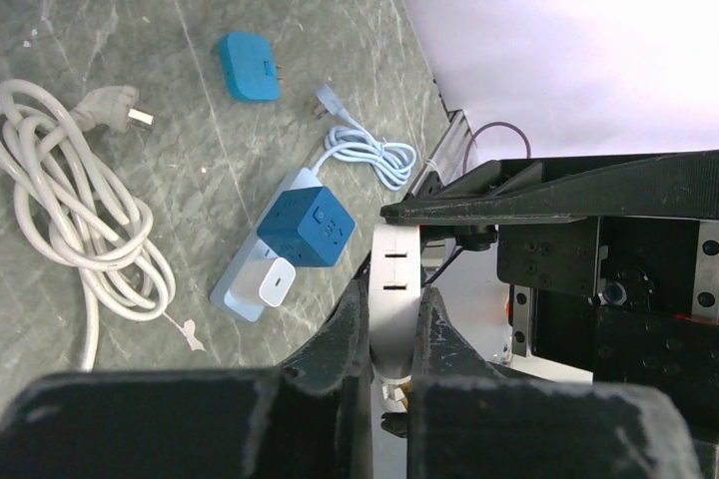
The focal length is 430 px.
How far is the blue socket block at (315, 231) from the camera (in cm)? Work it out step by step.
Physical size ≈ 8.2 cm
Edge pixels: (274, 202), (341, 249)
Size in the image = sqrt((341 - 274)^2 + (249 - 202)^2) = 82 px
Depth = focal length * physical size / size in the image = 430 * 8.2 / 82 = 43.0 cm
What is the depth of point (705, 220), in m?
0.147
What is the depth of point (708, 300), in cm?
16.6
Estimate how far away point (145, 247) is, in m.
0.340
